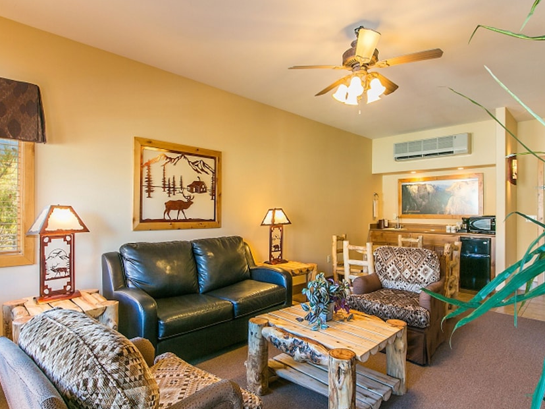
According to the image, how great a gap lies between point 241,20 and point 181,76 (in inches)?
53.4

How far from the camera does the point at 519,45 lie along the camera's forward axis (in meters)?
2.99

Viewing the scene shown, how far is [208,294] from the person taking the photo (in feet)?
11.1

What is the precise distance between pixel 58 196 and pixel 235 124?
87.4 inches

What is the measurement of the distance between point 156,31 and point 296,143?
271 centimetres

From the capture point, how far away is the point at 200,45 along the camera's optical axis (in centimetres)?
308

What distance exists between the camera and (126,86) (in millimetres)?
3380

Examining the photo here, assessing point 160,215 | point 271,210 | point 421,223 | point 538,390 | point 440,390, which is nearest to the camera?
point 538,390

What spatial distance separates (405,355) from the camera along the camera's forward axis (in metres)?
2.42

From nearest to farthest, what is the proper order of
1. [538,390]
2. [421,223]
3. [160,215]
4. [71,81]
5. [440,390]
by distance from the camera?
1. [538,390]
2. [440,390]
3. [71,81]
4. [160,215]
5. [421,223]

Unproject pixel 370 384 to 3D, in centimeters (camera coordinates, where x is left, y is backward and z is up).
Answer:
(-67, -229, -123)

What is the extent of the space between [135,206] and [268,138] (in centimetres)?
210

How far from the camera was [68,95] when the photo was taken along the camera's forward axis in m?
3.00

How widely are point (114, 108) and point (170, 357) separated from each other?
2.41 meters

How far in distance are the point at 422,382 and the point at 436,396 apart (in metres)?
0.19

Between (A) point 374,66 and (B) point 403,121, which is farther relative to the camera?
(B) point 403,121

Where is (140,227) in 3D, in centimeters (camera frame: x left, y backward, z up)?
(135, -346, -24)

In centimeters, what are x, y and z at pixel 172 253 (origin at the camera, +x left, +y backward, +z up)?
(99, -336, -49)

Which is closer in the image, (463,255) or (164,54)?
(164,54)

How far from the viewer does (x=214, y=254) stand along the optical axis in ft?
12.0

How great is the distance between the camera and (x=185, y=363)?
2.01m

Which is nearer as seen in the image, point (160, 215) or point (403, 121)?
point (160, 215)

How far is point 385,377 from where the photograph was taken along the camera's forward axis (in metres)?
2.40
